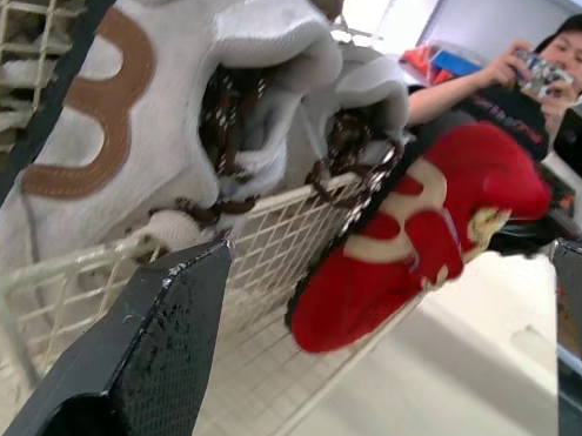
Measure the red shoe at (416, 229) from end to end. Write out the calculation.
Physical span ~ 16.1 cm
Endpoints: (288, 322), (524, 153)
Apparent span = sqrt((524 - 288)**2 + (322 - 153)**2) = 290 px
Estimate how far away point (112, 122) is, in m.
0.14
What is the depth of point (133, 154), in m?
0.14
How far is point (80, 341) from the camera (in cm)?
6.3
